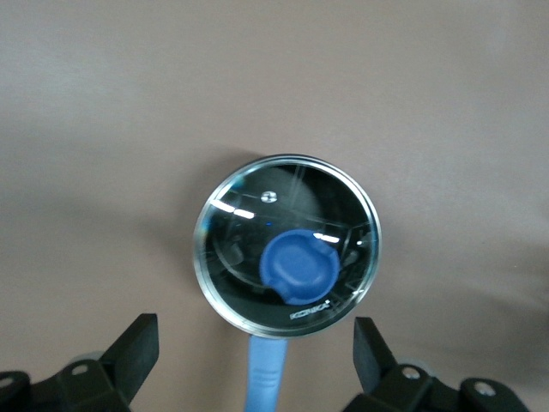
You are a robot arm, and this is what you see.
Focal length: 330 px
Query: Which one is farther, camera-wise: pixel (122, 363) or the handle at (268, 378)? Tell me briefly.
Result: Of the two, pixel (122, 363) and the handle at (268, 378), the farther is the handle at (268, 378).
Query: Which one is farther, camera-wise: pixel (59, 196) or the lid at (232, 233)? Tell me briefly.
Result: Of the two, pixel (59, 196) and the lid at (232, 233), the farther is pixel (59, 196).
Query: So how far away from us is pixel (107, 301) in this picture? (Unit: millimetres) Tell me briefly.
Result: The depth of pixel (107, 301) is 370 mm.
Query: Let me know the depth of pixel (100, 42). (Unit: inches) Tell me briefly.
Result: The range from the camera to pixel (100, 42) is 13 in.
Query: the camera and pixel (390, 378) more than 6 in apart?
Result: no
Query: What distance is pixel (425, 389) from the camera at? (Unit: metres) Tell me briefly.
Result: The distance from the camera to pixel (425, 389) is 0.10 m.
